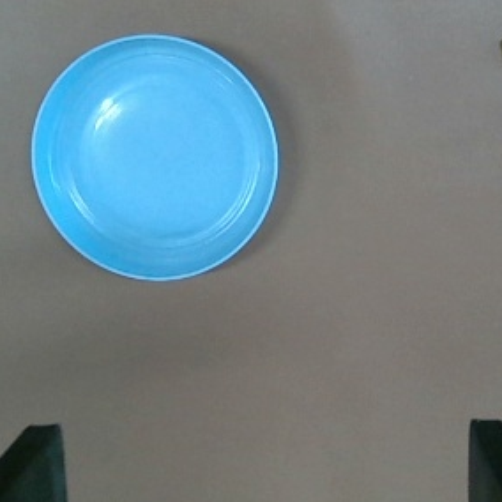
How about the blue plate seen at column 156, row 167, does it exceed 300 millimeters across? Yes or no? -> No.
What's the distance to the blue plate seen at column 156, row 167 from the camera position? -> 568 millimeters.
